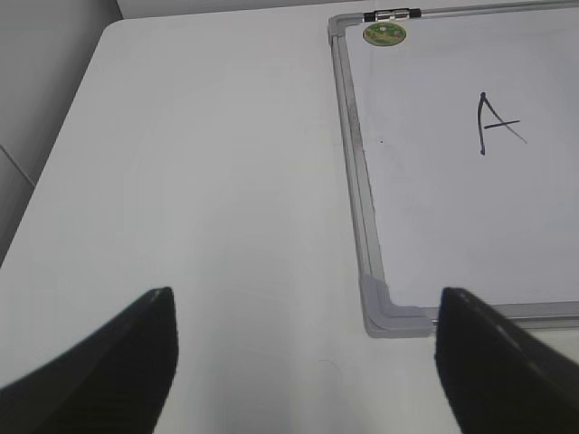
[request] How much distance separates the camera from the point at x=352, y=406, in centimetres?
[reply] Looks like 31 centimetres.
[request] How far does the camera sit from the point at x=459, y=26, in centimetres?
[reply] 59 centimetres from the camera.
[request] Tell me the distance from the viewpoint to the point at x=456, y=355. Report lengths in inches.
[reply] Roughly 4 inches.
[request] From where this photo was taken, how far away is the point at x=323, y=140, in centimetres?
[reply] About 48 centimetres from the camera.
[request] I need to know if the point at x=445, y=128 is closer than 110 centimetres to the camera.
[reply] Yes
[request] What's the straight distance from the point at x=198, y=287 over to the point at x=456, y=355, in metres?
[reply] They're about 0.30 metres apart.
